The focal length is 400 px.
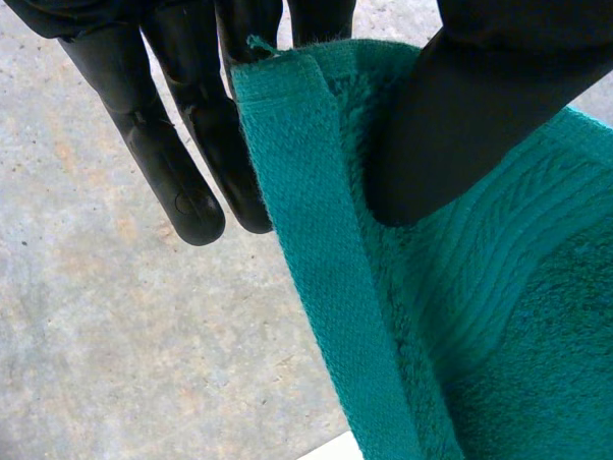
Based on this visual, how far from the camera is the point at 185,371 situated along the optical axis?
0.606 m

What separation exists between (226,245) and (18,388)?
356mm

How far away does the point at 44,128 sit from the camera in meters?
0.638

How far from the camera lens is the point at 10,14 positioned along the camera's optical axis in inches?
26.26

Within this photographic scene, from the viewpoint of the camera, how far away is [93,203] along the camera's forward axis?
62.9cm

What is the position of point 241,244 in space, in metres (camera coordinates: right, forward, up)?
(-0.107, 0.661, -0.025)

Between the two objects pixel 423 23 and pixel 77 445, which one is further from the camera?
pixel 423 23

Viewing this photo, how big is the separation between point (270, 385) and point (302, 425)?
0.082m

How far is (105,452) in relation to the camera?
564 millimetres

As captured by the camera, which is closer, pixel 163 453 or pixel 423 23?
pixel 163 453

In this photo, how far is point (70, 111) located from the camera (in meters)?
0.652

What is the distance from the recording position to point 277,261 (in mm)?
668

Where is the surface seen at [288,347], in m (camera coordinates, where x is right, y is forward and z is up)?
(-0.029, 0.642, -0.190)

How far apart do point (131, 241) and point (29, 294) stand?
0.162 metres

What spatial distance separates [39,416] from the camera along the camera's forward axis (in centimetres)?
55.7

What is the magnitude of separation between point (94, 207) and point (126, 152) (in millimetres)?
104

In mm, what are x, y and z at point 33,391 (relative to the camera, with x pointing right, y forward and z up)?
(-391, 562, -231)

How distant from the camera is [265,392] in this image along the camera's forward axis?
62.1 cm

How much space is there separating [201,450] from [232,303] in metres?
0.221

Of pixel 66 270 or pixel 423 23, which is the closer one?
pixel 66 270

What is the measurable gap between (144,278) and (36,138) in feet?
0.928
